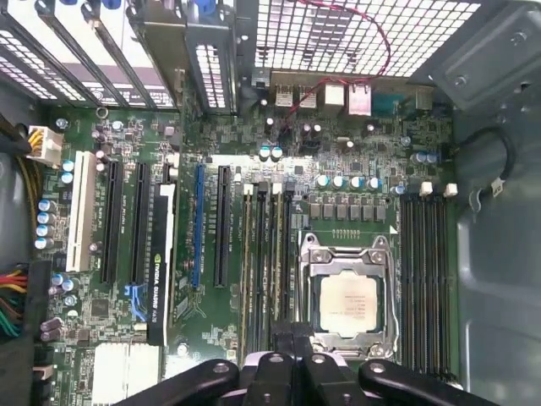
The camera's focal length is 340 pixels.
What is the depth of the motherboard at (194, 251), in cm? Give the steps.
Real size ≈ 31.1 cm
Opposite edges: (44, 258), (453, 241)
Size in pixels = √((453 − 44)² + (258 − 241)²) = 409 px
Distance = focal length × real size / size in pixels = 340 × 31.1 / 409 = 25.9 cm
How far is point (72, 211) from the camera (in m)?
0.23
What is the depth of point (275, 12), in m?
0.17
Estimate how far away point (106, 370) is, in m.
0.23
